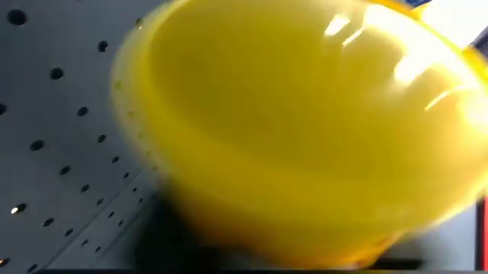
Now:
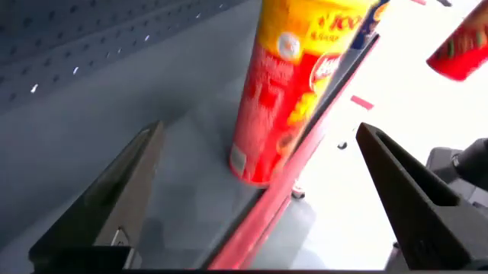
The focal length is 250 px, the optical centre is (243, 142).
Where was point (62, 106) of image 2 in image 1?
out of view
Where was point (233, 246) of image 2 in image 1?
out of view
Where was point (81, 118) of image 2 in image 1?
out of view
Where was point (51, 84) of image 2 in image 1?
out of view
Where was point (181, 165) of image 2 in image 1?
out of view
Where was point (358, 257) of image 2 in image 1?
out of view
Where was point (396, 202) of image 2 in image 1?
on the gripper
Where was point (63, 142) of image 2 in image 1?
out of view
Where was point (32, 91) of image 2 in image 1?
out of view
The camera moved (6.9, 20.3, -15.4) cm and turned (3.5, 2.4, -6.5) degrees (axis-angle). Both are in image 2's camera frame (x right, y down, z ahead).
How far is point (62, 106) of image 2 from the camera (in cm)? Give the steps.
In image 1: out of view, so can't triangulate
Depth ≈ 31.2 cm
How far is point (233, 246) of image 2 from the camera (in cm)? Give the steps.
In image 1: out of view, so can't triangulate
Depth ≈ 24.5 cm
